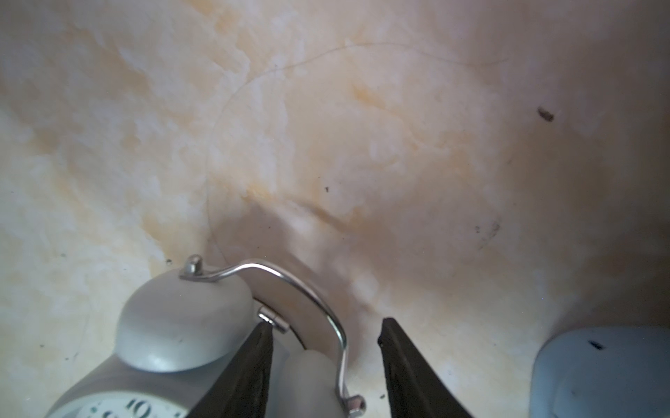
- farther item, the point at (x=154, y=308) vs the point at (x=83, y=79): point at (x=83, y=79)
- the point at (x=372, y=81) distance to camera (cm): 11.8
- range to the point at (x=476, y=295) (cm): 12.4
